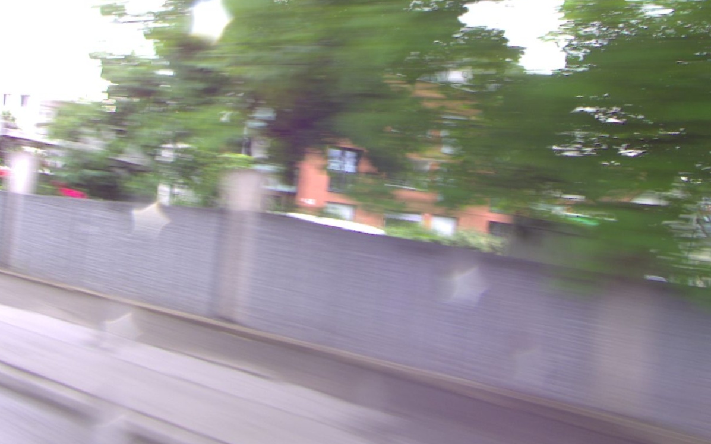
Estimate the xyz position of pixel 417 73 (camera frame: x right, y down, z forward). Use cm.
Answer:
(37, -86, 357)

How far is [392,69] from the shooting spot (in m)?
3.53

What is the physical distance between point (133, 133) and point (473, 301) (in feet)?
19.5

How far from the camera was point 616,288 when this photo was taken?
4938mm

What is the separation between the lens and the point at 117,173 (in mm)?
10162

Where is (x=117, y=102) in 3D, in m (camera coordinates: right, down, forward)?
(-3.79, -1.82, 9.07)

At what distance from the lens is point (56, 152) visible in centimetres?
975

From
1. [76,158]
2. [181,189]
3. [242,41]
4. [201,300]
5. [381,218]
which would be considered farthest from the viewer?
[76,158]

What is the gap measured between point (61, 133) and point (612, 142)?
729 centimetres

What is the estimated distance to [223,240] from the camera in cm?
642

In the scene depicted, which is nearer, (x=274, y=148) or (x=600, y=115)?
(x=600, y=115)

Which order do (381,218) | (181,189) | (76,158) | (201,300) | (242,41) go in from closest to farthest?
(242,41), (381,218), (201,300), (181,189), (76,158)

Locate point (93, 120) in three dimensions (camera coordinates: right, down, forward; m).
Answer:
(-3.88, -1.45, 8.43)

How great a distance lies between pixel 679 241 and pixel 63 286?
677 centimetres

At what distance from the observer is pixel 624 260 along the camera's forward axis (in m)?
4.76

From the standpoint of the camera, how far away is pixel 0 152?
9.47 meters

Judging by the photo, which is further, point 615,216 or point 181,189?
point 181,189

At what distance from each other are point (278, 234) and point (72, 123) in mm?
4398

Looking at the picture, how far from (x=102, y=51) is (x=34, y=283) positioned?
3.56 m

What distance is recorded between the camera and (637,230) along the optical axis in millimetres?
4330

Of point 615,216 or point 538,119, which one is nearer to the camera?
point 615,216

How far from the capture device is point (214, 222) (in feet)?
21.3

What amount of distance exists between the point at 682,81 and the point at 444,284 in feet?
8.13
